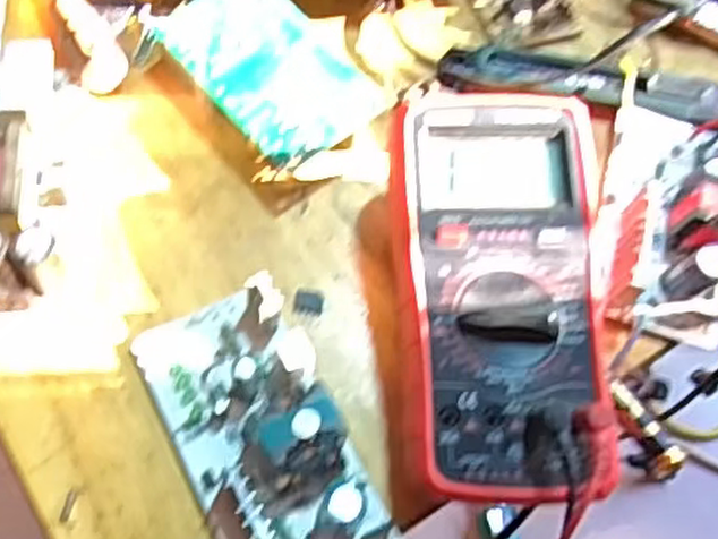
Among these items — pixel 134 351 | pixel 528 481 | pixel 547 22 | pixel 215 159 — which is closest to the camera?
pixel 528 481

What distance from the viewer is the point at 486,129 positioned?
15.46 inches

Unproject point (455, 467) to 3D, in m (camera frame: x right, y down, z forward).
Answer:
(0.040, 0.082, 0.353)

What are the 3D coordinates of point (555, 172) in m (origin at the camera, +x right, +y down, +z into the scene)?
(0.089, -0.045, 0.391)

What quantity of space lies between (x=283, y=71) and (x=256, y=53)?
2.0 centimetres

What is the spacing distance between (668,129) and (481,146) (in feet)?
0.45

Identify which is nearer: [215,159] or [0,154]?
[0,154]

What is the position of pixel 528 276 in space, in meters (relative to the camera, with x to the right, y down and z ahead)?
(0.074, 0.003, 0.376)

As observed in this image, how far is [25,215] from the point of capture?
39.3 centimetres

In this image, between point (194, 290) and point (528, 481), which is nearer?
point (528, 481)

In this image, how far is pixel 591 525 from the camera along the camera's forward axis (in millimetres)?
913

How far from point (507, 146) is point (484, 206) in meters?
0.03

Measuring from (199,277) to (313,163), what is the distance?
0.09m

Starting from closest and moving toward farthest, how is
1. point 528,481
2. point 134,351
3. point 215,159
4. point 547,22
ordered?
1. point 528,481
2. point 134,351
3. point 215,159
4. point 547,22

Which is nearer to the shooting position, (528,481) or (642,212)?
(528,481)

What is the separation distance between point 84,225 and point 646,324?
0.29 m

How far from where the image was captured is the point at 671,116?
47.3cm

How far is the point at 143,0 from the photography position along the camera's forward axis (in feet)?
1.60

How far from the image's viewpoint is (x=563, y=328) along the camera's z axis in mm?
371

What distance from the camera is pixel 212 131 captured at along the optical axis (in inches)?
18.03

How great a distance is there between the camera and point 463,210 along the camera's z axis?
37.9 centimetres

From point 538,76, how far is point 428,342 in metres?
0.20

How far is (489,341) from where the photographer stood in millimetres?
367
